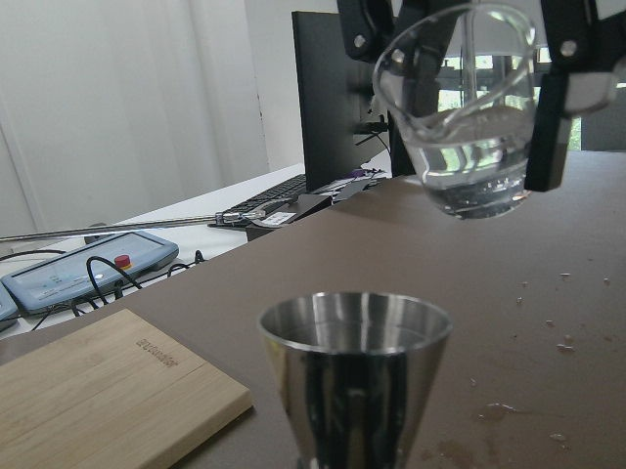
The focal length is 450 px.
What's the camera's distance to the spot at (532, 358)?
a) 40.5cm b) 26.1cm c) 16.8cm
a) 40.5cm
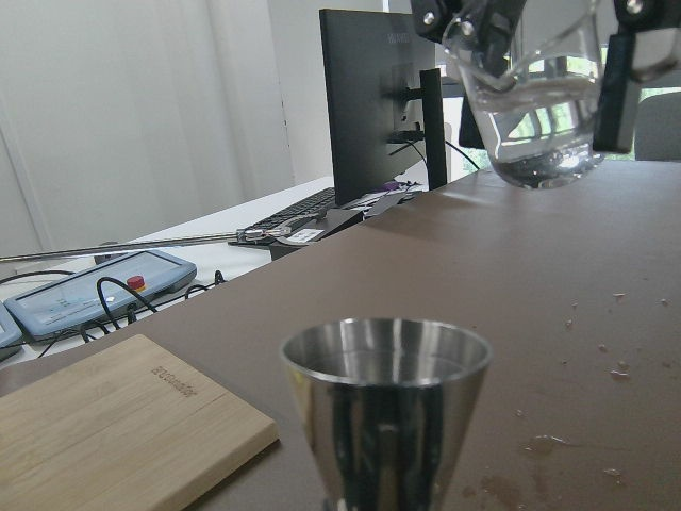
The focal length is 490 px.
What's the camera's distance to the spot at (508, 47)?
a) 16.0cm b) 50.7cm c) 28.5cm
a) 16.0cm
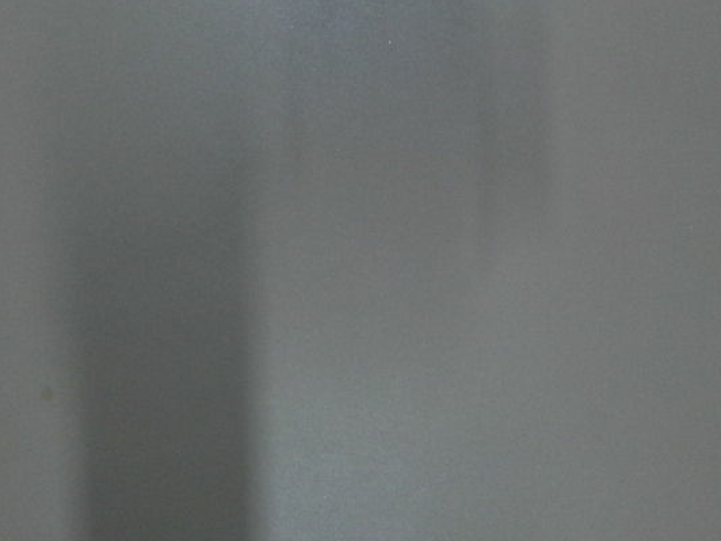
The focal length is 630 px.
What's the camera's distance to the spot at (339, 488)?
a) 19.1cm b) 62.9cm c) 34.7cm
c) 34.7cm
